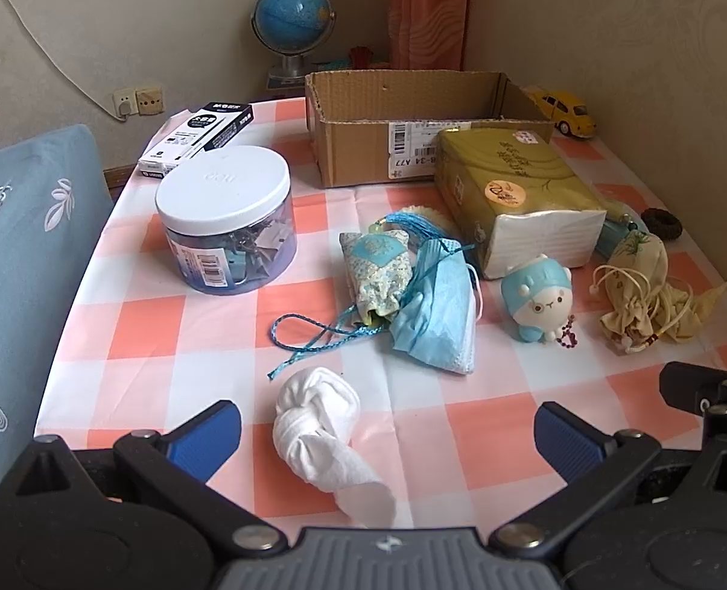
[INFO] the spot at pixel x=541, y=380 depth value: 0.26 m
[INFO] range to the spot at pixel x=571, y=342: 0.28 m
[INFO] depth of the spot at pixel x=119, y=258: 0.35 m
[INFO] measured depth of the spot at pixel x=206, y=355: 0.28 m
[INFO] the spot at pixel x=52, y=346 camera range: 0.66 m
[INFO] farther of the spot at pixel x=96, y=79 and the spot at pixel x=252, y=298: the spot at pixel x=96, y=79
